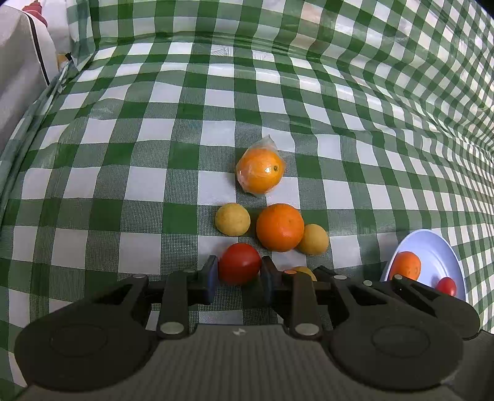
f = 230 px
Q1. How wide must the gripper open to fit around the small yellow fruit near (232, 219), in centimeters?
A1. 2.7

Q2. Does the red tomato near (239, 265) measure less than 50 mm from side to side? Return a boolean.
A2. True

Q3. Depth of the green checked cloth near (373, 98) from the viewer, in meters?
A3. 0.304

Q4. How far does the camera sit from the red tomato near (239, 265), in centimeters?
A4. 14.2

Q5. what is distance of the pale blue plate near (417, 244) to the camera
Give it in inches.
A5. 8.0

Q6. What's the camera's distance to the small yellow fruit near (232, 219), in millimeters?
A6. 170

